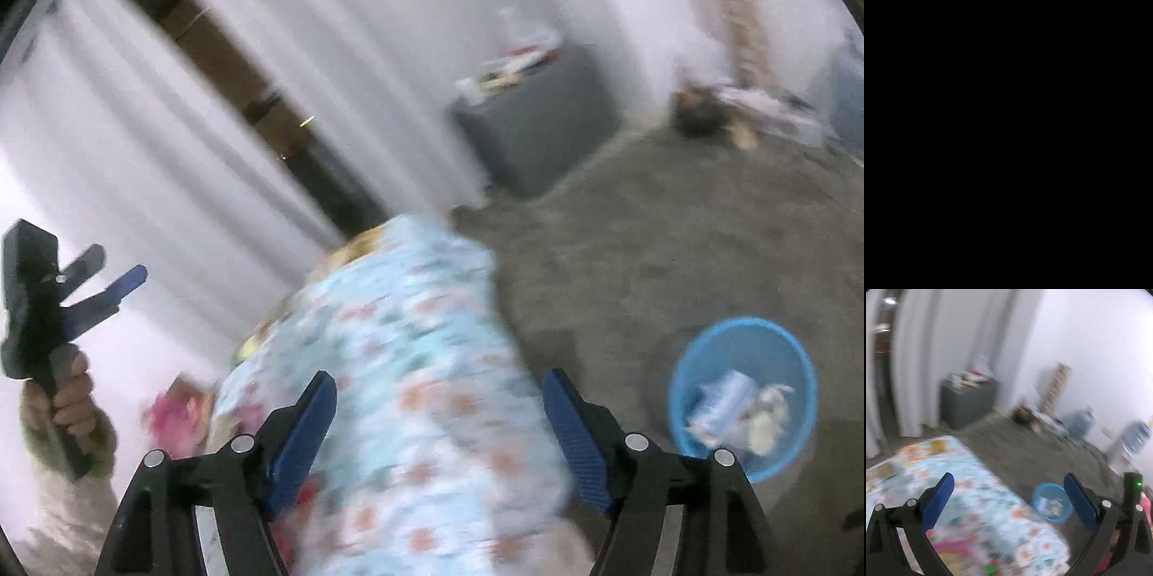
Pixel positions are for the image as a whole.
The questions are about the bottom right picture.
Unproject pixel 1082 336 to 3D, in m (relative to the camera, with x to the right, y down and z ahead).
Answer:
(0.908, -1.204, 1.222)

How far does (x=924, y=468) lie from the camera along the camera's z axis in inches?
14.38

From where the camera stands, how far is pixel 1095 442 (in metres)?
1.67

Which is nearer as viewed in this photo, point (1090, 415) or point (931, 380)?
point (931, 380)

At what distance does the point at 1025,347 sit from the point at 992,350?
0.45m

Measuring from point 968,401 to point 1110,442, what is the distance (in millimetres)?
1866

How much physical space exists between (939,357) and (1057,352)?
4.530 ft

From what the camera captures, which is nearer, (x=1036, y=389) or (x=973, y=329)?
(x=973, y=329)

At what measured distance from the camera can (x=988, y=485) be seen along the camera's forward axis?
386mm

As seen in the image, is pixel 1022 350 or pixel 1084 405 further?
pixel 1084 405

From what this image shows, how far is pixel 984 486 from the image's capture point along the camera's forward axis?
38.1 centimetres

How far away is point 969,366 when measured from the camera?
4.400 feet

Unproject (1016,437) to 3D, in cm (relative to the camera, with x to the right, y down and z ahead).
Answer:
(7.4, 5.2, 136.7)

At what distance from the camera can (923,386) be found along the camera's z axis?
97.0cm

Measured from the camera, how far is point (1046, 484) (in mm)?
745

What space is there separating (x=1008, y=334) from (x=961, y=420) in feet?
3.43

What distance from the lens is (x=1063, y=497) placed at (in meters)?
0.69
